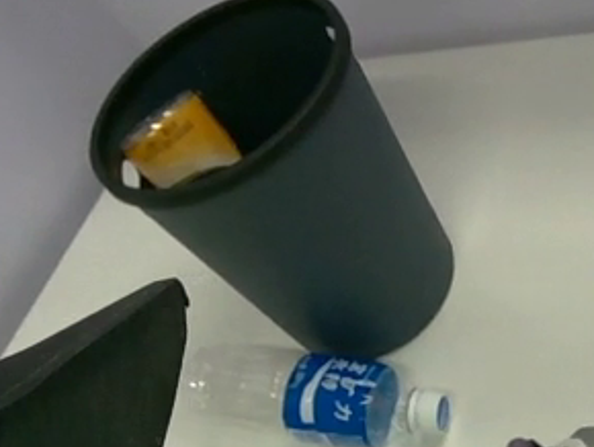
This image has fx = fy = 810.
**Range to pixel (312, 140)?**
about 49.3 centimetres

**Let me know the depth of pixel (31, 302).**
about 99.1 centimetres

**Is distance camera to pixel (341, 175) smaller than 90 centimetres?**
yes

**Depth reading at pixel (422, 158)?**
about 77.0 centimetres

